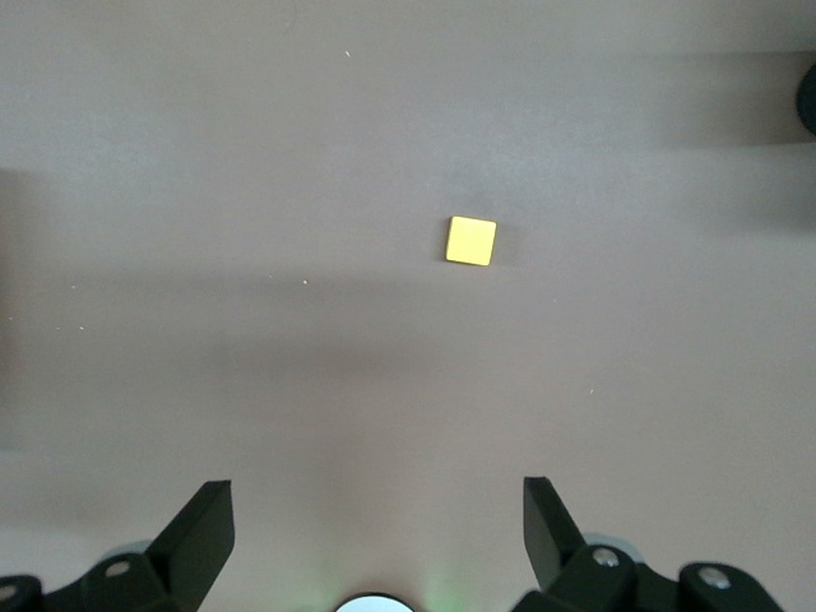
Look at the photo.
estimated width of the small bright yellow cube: 5 centimeters
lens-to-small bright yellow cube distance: 56 centimeters
